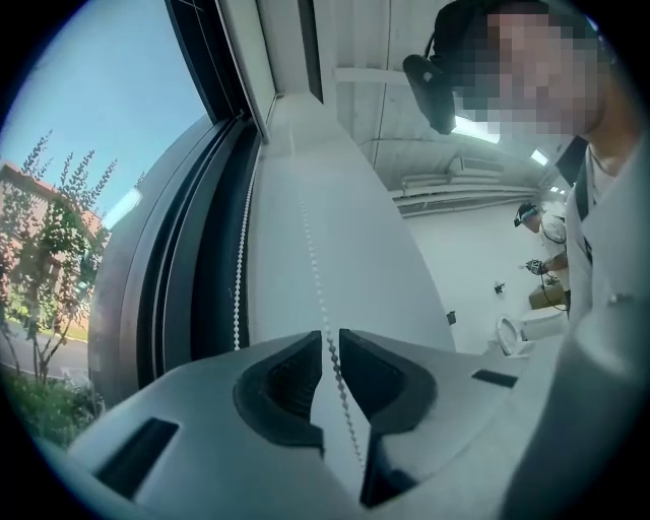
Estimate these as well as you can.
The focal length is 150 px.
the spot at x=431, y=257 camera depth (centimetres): 171.4
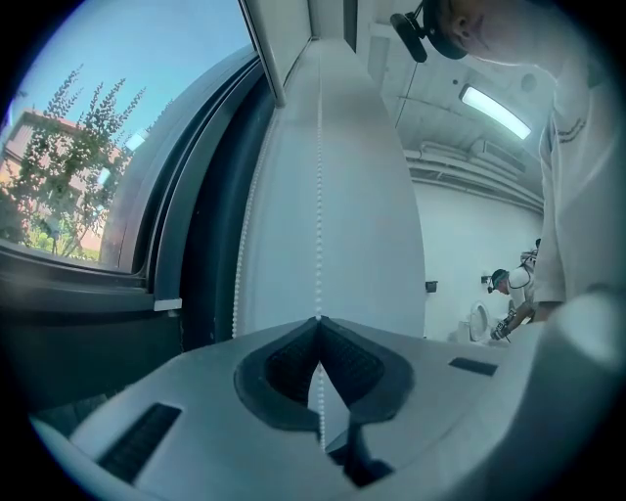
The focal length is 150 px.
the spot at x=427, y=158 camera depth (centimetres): 128.8
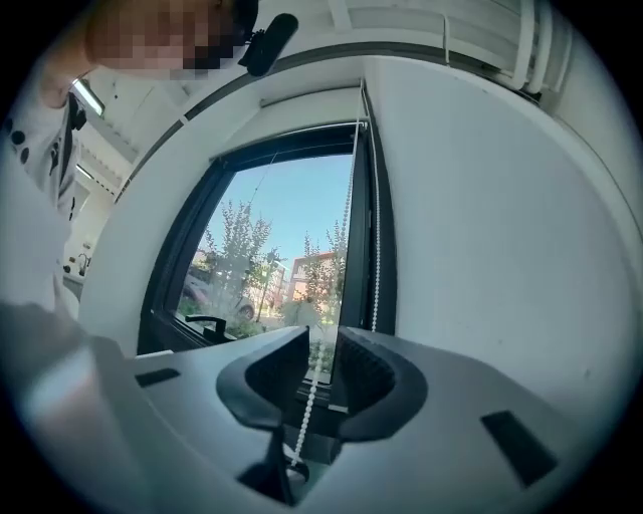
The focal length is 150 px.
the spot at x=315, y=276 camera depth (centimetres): 35.4
